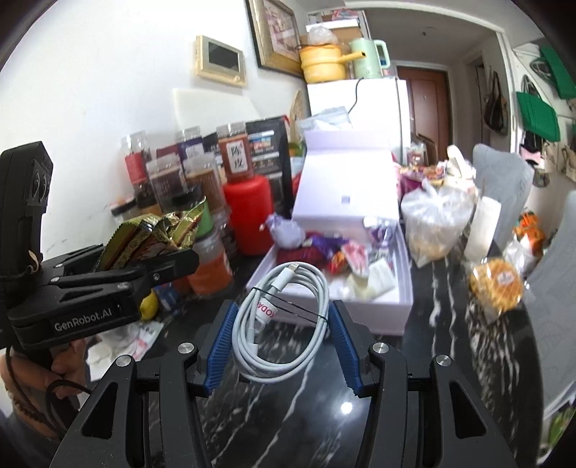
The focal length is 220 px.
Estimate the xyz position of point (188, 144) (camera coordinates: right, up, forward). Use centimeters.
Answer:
(-19.2, 20.5, 38.5)

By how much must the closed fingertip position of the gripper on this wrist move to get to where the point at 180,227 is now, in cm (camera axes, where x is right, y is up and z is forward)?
(-8.1, 5.1, 2.9)

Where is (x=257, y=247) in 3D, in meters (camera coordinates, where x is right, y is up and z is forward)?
(-0.052, -0.003, 0.454)

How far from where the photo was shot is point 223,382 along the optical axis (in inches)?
9.09

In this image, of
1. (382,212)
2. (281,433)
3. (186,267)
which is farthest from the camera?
(382,212)

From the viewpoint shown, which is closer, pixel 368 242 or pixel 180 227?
pixel 180 227

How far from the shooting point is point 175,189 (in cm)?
34.6

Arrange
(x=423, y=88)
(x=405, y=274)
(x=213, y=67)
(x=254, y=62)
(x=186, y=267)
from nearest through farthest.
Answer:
(x=186, y=267), (x=405, y=274), (x=213, y=67), (x=254, y=62), (x=423, y=88)

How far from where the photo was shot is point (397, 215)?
0.39m

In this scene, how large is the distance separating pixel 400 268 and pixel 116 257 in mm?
360

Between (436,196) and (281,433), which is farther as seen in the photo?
(436,196)

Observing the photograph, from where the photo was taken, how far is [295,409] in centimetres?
19.4

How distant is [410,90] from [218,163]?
3.86 m

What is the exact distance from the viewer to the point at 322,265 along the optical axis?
37.7cm

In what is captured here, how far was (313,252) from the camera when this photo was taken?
366 millimetres

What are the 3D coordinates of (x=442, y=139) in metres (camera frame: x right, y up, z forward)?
(2.679, 1.794, 2.707)

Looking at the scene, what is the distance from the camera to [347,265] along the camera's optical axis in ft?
1.19

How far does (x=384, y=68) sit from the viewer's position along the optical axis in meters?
0.77

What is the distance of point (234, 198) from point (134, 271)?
31.6 cm

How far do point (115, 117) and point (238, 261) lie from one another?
1.379ft

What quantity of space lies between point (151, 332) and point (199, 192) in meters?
0.25

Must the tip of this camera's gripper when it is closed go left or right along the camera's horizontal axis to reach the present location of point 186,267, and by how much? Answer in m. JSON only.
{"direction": "left", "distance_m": 0.068}

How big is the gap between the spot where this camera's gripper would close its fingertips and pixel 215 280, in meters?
0.25

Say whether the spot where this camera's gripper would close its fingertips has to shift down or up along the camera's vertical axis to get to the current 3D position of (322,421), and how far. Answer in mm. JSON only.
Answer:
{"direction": "down", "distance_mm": 148}

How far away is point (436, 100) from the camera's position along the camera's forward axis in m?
2.40

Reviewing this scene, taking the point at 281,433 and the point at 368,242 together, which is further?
the point at 368,242

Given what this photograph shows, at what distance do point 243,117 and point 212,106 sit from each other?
0.450 feet
